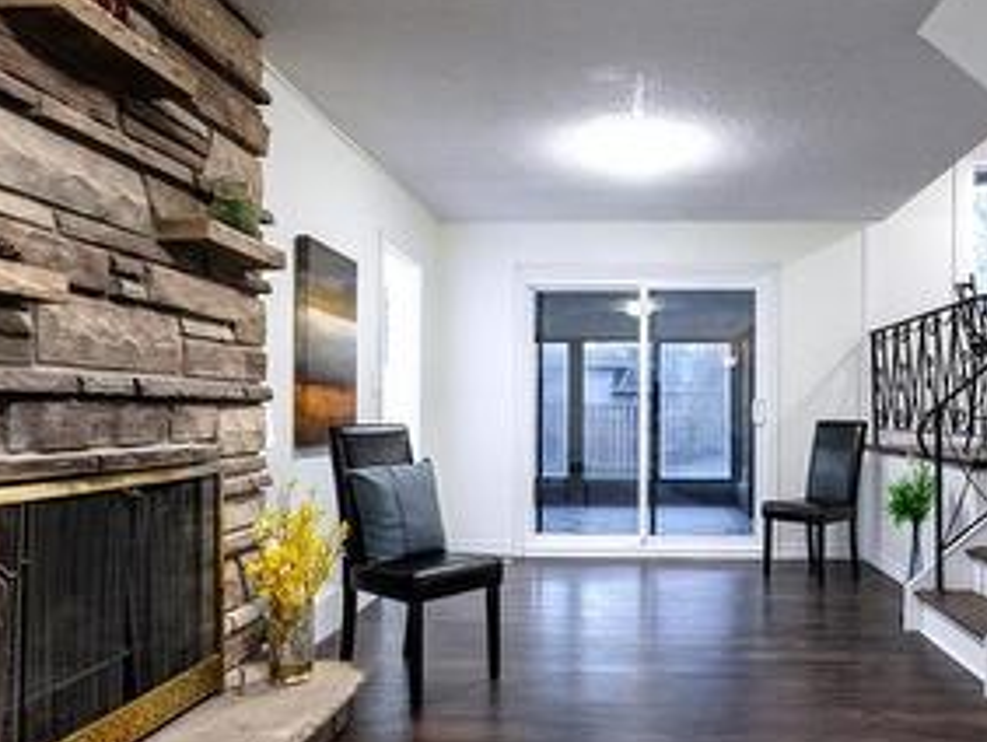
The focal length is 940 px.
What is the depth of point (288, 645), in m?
3.047
